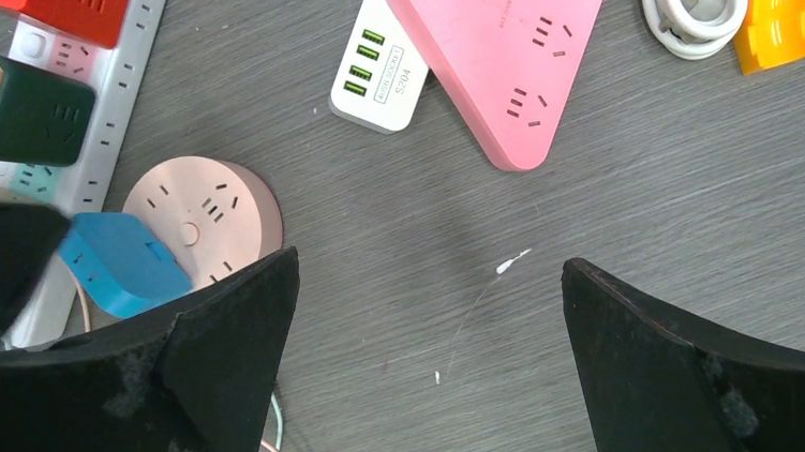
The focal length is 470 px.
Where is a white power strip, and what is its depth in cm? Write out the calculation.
Pixel: (383, 71)
Edges: (351, 32), (420, 56)
Size in pixels = sqrt((420 - 351)^2 + (56 - 32)^2) = 73 px
Real size ≈ 4.1 cm
Distance from the camera = focal length * real size / size in pixels = 470 * 4.1 / 73 = 26.4 cm
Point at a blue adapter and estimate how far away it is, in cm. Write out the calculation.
Pixel: (123, 267)
Edges: (84, 287), (154, 237)
Size in pixels = sqrt((154 - 84)^2 + (287 - 237)^2) = 86 px
Real size ≈ 4.9 cm
Distance from the camera = focal length * real size / size in pixels = 470 * 4.9 / 86 = 26.8 cm
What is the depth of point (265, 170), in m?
0.32
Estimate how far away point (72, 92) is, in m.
0.28
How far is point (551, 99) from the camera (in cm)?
26.1
